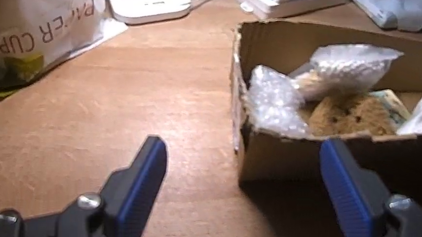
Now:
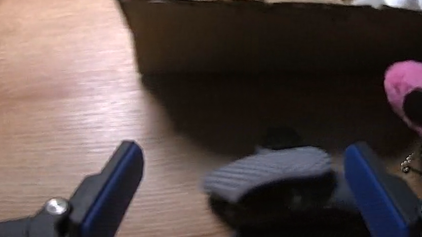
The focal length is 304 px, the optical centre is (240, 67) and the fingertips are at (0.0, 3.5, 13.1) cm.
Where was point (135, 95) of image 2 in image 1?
[235, 201]
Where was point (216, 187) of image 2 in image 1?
out of view
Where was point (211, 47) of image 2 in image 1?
[312, 166]
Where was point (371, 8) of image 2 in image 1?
out of view
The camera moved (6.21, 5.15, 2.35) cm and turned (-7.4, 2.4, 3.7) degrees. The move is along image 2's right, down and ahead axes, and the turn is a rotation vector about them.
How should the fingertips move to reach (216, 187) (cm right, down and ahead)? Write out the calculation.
In image 1: out of view, so can't triangulate
Depth ≈ 12.5 cm
Right of the camera ≈ -1.0 cm
Down from the camera ≈ 5.3 cm
Offset = (right, down, depth) - fingertips = (-1.0, 5.3, 12.5) - (0.0, 3.5, 13.1) = (-1.0, 1.8, -0.6) cm
Between the fingers? maybe
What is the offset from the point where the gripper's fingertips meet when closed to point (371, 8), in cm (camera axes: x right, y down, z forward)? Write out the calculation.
In image 1: out of view, so can't triangulate
Depth ≈ 16.8 cm
Right of the camera ≈ 7.9 cm
Down from the camera ≈ -3.5 cm
Offset = (right, down, depth) - fingertips = (7.9, -3.5, 16.8) - (0.0, 3.5, 13.1) = (7.9, -7.0, 3.7) cm
Between the fingers? no
